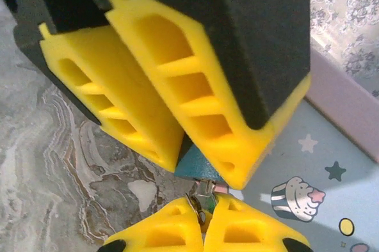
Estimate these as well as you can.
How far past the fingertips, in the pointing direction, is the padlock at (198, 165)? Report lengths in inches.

0.3 in

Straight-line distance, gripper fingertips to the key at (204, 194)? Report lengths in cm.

0.7 cm

